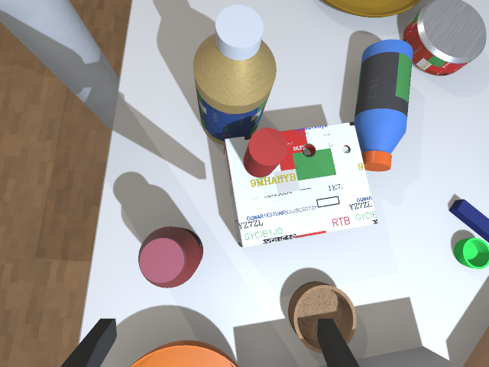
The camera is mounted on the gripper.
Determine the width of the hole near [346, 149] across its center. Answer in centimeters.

0.8 centimeters.

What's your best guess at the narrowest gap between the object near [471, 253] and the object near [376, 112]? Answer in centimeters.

11.5 centimeters.

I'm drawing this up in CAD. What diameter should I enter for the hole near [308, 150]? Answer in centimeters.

1.3 centimeters.

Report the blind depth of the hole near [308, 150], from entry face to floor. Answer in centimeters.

1.4 centimeters.

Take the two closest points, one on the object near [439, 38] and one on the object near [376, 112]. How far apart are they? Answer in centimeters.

2.4 centimeters.

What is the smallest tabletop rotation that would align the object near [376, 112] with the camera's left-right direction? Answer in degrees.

79 deg.

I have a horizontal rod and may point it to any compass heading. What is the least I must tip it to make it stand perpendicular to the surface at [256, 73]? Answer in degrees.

33 deg.

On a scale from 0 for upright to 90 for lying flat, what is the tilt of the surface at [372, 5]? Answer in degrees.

85 deg.

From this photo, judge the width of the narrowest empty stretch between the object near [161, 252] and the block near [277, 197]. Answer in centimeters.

3.6 centimeters.

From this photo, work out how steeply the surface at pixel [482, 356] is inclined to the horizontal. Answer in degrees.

90 deg.

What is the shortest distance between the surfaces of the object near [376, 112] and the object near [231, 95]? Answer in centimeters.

10.2 centimeters.

